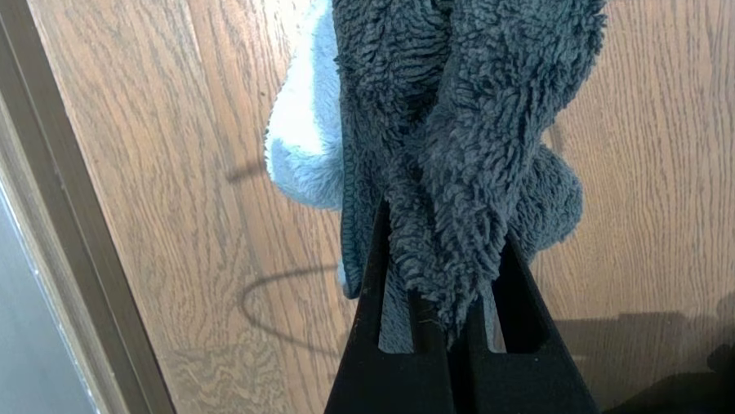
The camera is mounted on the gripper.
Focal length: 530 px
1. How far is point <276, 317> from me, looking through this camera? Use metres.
0.53 metres
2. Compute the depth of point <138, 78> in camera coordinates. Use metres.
0.45 metres
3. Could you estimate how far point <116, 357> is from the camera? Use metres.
0.51 metres
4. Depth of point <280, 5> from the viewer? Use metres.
0.42 metres
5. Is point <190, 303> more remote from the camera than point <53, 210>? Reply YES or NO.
YES
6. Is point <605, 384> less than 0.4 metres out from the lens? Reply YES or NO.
NO
